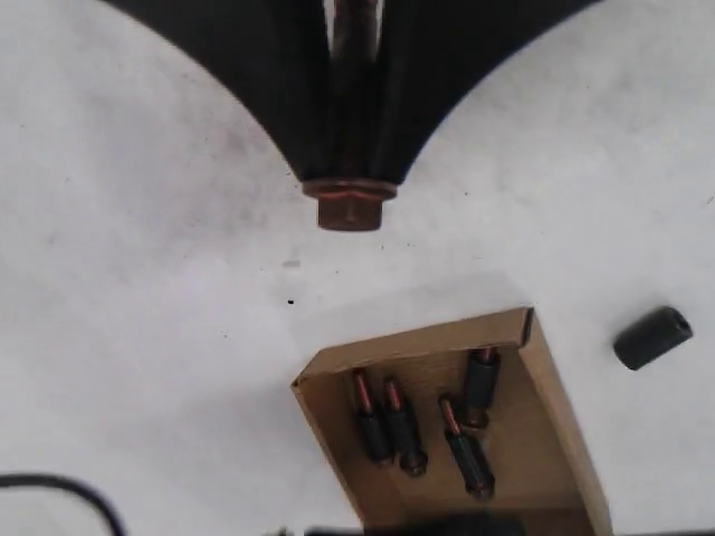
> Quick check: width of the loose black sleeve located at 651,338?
21 mm
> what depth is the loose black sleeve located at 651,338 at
303 mm
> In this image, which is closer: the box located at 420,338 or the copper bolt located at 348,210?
The copper bolt
